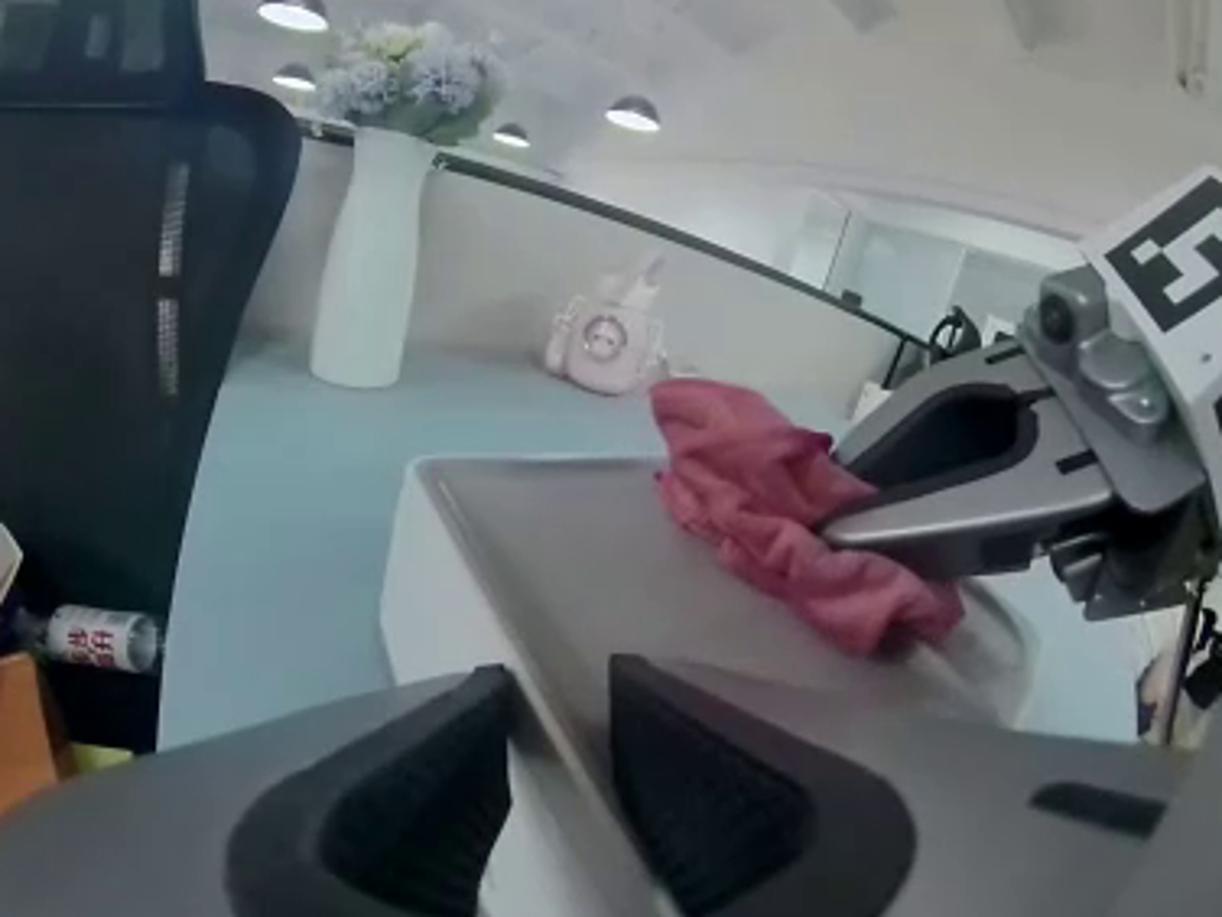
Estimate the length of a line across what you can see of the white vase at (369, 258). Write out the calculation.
True span ≈ 7.9 cm
Endpoints: (329, 252), (412, 265)
Span in pixels = √((412 - 329)² + (265 - 252)²) = 84 px
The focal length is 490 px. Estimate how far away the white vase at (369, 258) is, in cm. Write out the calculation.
Depth = focal length · true span / span in pixels = 490 · 7.9 / 84 = 46.1 cm
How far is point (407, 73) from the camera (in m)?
0.339
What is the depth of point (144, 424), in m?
0.360
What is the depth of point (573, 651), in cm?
11.9
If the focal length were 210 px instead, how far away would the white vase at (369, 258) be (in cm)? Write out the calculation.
Depth = focal length · true span / span in pixels = 210 · 7.9 / 84 = 19.8 cm
